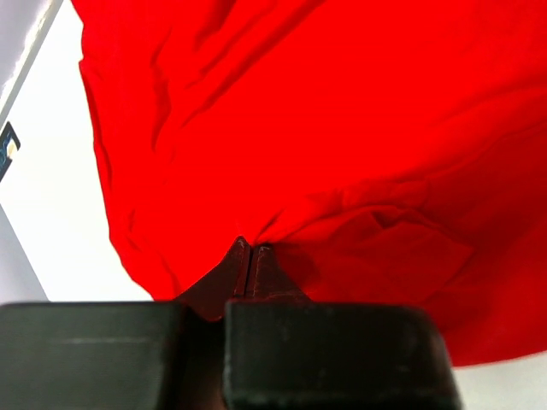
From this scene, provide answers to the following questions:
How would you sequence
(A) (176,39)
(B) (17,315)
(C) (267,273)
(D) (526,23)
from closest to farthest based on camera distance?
(B) (17,315) → (C) (267,273) → (D) (526,23) → (A) (176,39)

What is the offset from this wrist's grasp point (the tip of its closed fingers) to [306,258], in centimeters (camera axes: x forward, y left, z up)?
(3.4, -2.7, -1.1)

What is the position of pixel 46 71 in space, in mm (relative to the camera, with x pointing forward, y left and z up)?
(318, 211, 131)

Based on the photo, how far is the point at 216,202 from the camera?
228 millimetres

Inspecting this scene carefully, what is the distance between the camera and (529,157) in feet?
0.492

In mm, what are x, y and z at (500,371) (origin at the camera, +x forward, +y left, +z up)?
(173, -122, -85)

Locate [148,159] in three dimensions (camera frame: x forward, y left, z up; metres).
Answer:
(0.244, 0.087, 0.036)

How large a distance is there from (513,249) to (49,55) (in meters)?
0.391

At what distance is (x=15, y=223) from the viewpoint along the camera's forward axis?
0.424 m

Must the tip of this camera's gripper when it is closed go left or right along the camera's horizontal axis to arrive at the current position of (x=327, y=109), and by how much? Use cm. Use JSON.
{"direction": "right", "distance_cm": 3.9}

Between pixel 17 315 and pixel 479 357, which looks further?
pixel 479 357

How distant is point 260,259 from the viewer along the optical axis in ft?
0.373

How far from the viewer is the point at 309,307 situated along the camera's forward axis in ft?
0.113

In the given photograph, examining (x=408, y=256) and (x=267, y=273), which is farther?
(x=408, y=256)

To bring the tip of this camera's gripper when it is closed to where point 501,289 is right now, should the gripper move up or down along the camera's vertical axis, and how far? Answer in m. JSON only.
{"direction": "down", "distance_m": 0.021}

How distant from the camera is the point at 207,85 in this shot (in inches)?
8.37

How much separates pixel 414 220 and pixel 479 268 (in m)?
0.037

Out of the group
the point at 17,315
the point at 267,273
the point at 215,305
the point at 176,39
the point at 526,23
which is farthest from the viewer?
the point at 176,39

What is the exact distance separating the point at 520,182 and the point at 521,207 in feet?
0.039

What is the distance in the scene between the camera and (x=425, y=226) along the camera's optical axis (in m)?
0.167

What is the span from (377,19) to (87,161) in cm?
27.5

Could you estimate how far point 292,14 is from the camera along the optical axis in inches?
7.10

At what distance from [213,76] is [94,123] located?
0.119 metres

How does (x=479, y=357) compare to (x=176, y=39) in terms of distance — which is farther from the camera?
(x=176, y=39)

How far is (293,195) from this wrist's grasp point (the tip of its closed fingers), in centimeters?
6.1

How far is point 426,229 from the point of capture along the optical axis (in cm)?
16.7
